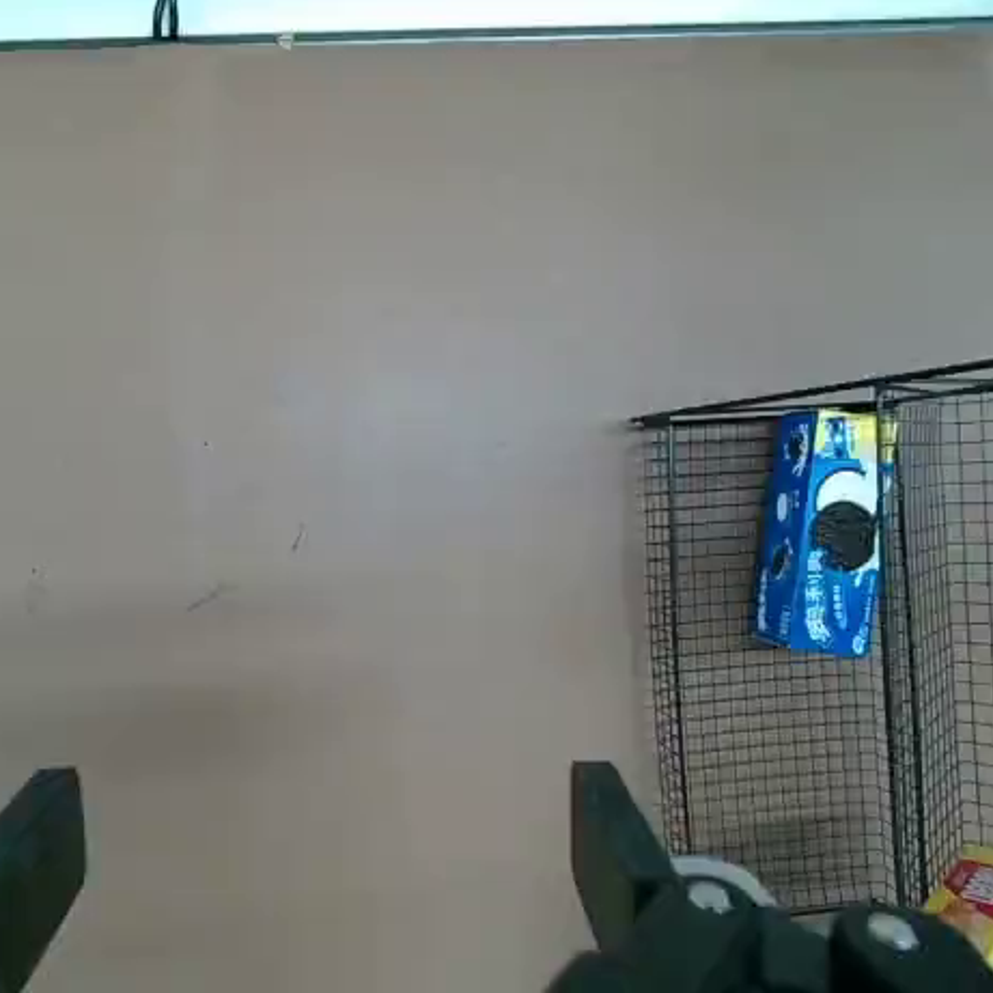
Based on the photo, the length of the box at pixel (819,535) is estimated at 16.9 cm.
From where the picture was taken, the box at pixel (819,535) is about 59.0 cm away.
